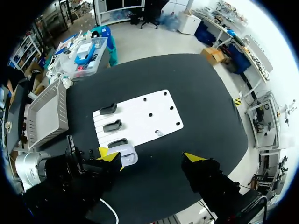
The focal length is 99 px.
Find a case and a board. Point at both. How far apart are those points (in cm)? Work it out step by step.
Case: at (127, 154), depth ≈ 15.5 cm
Board: at (140, 112), depth ≈ 33.8 cm
Gap across the image ≈ 7.9 cm
Depth gap = 33.8 − 15.5 = 18.3 cm
Distance = √(gap across the image² + depth gap²) = √(7.9² + 18.3²) = 19.9 cm
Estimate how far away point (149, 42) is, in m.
1.546
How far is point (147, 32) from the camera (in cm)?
166.5
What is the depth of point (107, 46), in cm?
91.1
